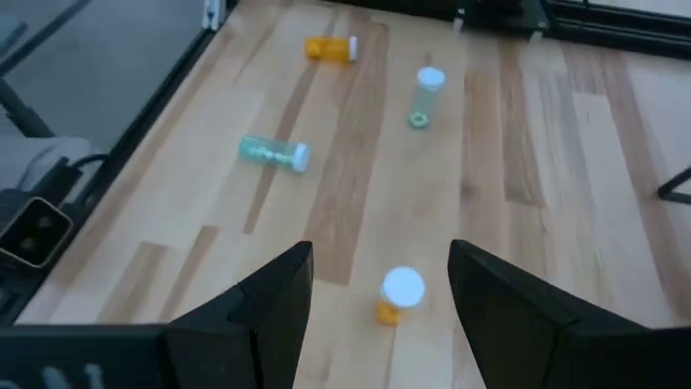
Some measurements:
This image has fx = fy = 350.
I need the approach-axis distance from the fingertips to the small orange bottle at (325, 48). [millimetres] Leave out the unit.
362

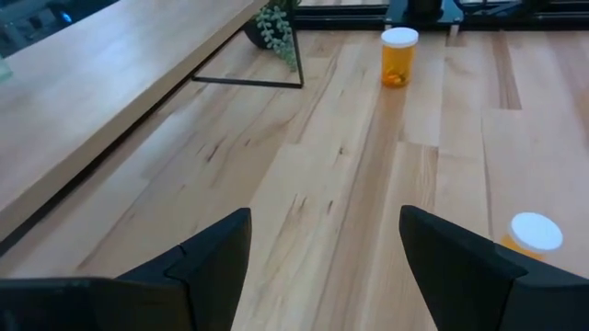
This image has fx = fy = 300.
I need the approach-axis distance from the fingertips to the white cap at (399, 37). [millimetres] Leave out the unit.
315

